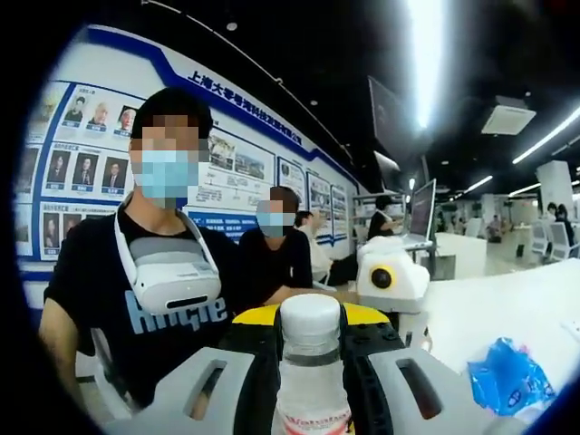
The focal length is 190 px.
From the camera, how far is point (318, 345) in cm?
9.1

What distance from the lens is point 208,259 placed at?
313mm

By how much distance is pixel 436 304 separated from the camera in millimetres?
388

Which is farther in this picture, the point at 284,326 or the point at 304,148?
the point at 304,148

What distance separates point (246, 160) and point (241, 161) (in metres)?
0.064

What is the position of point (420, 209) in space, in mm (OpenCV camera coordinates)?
(515, -49, 782)

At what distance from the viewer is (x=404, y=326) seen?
142 mm

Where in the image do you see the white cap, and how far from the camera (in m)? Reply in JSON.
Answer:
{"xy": [310, 319], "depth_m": 0.090}

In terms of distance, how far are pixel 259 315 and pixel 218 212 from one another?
1594 mm

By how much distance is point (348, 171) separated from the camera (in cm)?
494.7

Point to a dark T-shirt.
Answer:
(135, 308)

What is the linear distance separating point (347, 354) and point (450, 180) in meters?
5.834

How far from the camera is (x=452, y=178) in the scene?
417.5 centimetres

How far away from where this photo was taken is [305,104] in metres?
2.408

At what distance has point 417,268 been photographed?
0.166 meters

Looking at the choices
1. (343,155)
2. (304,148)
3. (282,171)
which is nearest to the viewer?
(282,171)

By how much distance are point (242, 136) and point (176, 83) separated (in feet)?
2.976

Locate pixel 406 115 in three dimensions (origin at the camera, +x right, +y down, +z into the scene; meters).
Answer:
(0.362, -0.388, 0.567)
